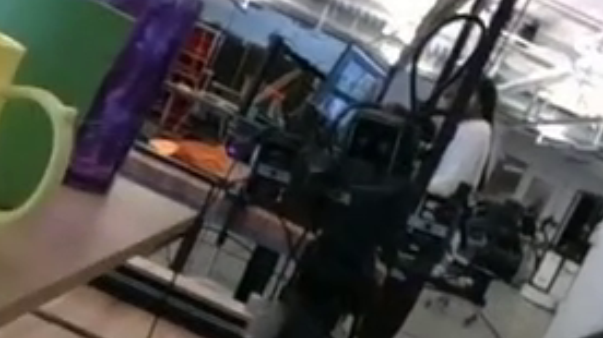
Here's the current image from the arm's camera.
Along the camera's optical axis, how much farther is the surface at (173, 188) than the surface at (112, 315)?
39.2 in
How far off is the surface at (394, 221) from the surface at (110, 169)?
10.1 in
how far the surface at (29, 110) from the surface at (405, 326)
21.0 in
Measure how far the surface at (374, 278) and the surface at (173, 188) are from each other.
41.3 in
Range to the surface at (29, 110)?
12.6 in
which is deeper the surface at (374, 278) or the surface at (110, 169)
The surface at (374, 278)
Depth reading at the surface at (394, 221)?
25.2 in
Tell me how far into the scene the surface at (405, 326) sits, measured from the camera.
29.8 in
